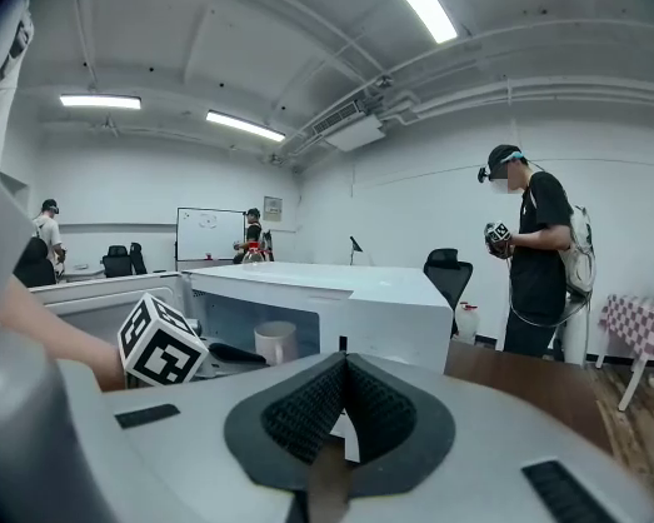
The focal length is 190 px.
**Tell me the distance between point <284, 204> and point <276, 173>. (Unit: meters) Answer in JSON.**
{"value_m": 0.77}

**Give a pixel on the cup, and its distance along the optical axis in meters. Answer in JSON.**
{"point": [275, 342], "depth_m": 0.31}

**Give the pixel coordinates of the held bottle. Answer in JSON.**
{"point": null}

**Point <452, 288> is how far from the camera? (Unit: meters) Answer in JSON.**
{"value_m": 1.34}

